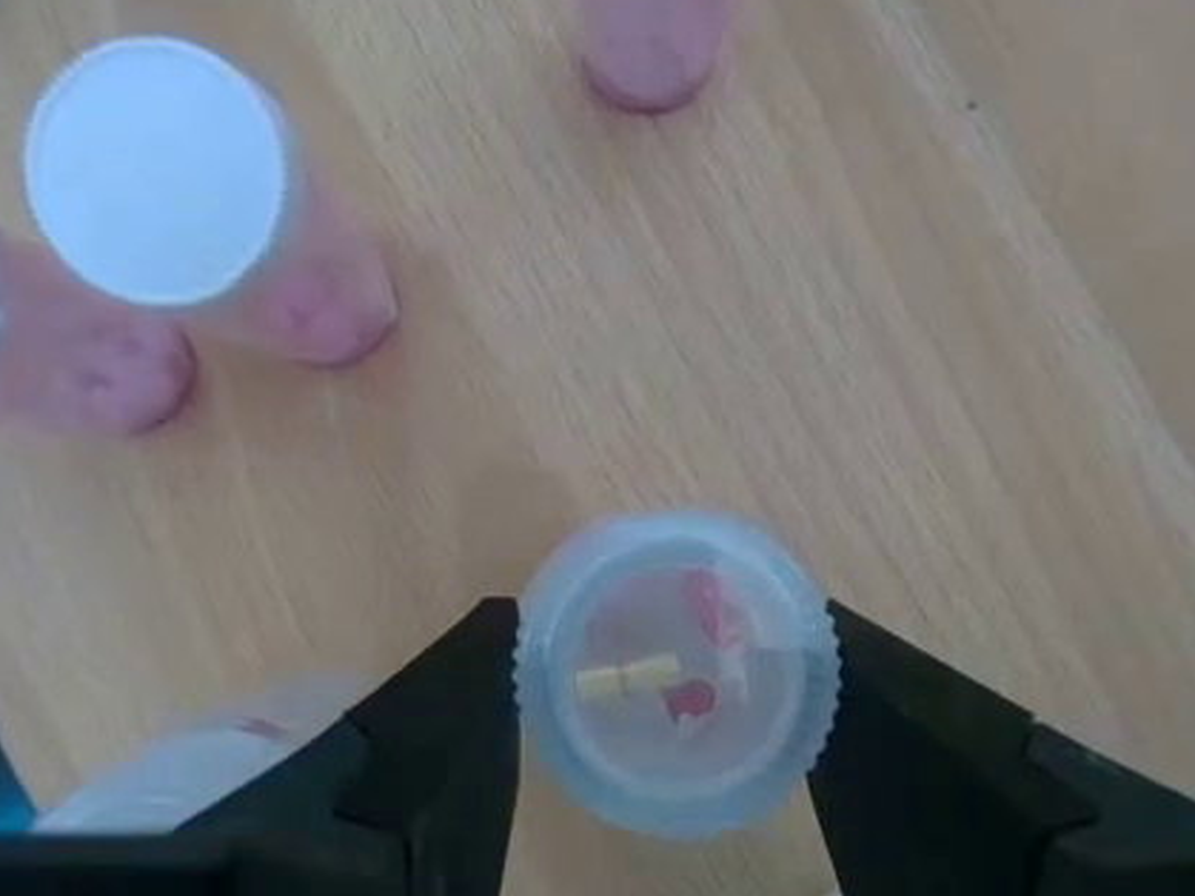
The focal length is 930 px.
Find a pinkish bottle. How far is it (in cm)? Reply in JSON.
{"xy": [189, 215], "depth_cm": 9.1}
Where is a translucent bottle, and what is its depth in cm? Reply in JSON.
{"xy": [657, 7], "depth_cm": 12.5}
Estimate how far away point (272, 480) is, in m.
0.16
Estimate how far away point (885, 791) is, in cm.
8.2
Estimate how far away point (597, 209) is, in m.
0.16
